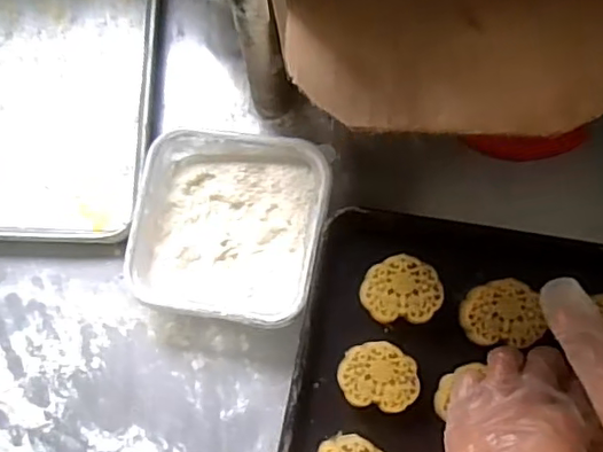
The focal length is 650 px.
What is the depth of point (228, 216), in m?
0.545
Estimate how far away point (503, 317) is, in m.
0.494
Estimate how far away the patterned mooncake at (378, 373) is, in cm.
51.2
